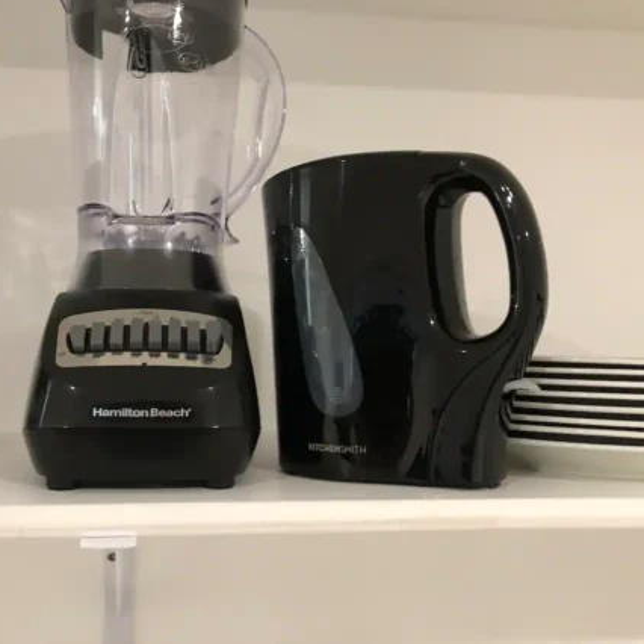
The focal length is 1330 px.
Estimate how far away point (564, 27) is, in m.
1.362
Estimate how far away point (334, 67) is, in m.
1.316
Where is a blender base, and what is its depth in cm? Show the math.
Pixel: (142, 392)
Edges: (30, 407), (251, 377)
Size in the image = sqrt((251 - 30)**2 + (407 - 377)**2) = 223 px
True size ~ 15.1 cm
Depth = focal length * true size / size in the image = 1330 * 15.1 / 223 = 90.1 cm
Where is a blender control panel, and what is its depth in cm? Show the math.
Pixel: (144, 339)
Edges: (58, 339), (232, 340)
Size in the image = sqrt((232 - 58)**2 + (340 - 339)**2) = 174 px
True size ~ 12.0 cm
Depth = focal length * true size / size in the image = 1330 * 12.0 / 174 = 91.7 cm
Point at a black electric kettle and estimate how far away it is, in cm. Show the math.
Pixel: (393, 318)
Edges: (387, 154), (399, 481)
Size in the image = sqrt((399 - 387)**2 + (481 - 154)**2) = 327 px
True size ~ 23.7 cm
Depth = focal length * true size / size in the image = 1330 * 23.7 / 327 = 96.4 cm
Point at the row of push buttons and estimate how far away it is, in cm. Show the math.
Pixel: (147, 337)
Edges: (67, 337), (222, 336)
Size in the image = sqrt((222 - 67)**2 + (337 - 336)**2) = 155 px
True size ~ 10.7 cm
Depth = focal length * true size / size in the image = 1330 * 10.7 / 155 = 91.8 cm
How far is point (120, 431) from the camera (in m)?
0.889
